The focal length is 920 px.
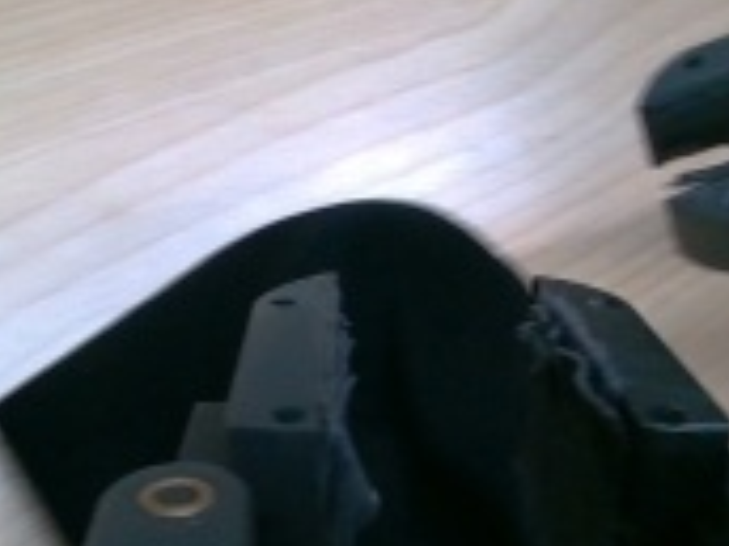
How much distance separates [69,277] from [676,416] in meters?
0.121

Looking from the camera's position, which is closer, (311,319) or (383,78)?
(311,319)

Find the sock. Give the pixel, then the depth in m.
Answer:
[146,408], 0.159 m

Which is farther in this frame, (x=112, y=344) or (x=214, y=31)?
(x=214, y=31)

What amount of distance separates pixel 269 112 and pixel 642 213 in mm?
90

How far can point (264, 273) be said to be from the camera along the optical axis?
0.175m

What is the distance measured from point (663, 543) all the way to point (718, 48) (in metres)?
0.112

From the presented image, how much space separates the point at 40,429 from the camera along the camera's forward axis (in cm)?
15.2

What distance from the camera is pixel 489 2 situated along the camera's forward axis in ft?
0.730

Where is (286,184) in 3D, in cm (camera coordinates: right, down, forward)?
(-1.6, -1.8, 18.8)

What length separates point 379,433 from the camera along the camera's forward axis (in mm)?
173

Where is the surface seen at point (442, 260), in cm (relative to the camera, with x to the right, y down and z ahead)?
(1.6, -0.2, 19.0)

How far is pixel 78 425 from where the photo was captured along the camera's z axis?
0.505 feet

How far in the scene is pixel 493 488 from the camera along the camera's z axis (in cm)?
17.6

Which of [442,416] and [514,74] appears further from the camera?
[514,74]

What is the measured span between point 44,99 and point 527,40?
112 millimetres

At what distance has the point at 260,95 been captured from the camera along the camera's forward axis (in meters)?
0.193

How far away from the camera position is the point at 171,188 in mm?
180
